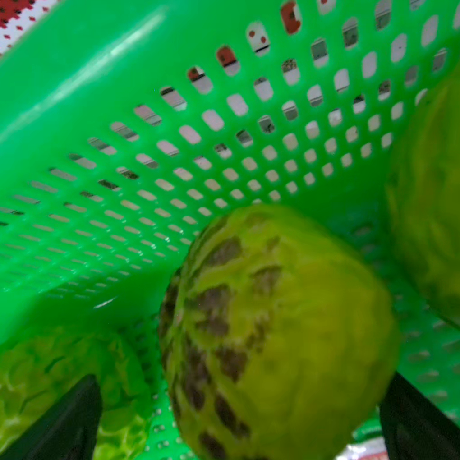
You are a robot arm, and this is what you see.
Do you know how far the fingertips are from the green slotted basket at pixel (37,214)? Reply in plain English.
Estimated at 0.081 m.

Which way is the green custard apple at pixel (280,333) from the fingertips, left or right, and how far? Reply in plain English.
It's 0.009 m to the right.

